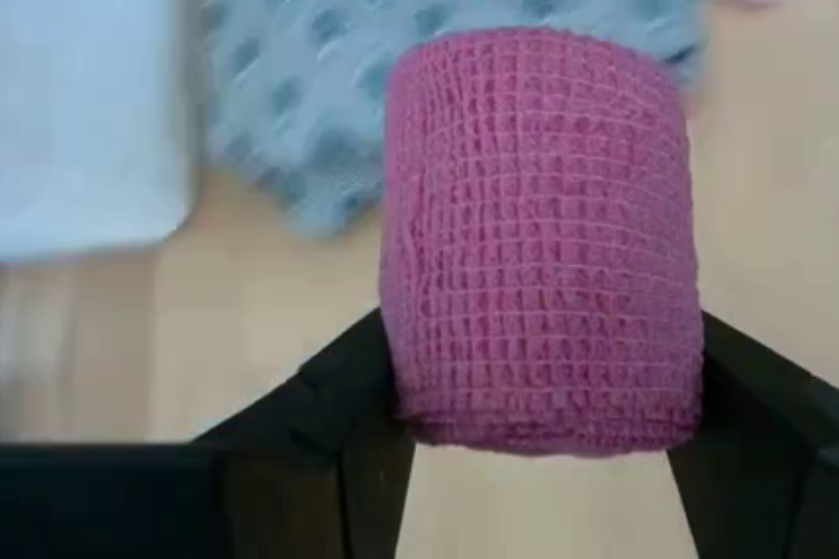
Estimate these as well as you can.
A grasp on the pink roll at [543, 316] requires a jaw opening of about 0.044 m.
